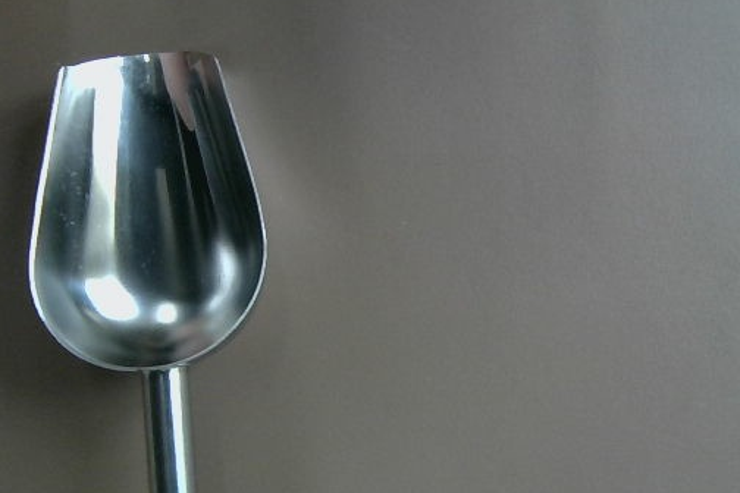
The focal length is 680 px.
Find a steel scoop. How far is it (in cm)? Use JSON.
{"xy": [149, 238], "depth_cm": 30.3}
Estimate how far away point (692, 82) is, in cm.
33.3
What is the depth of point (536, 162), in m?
0.330
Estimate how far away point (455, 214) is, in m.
0.328
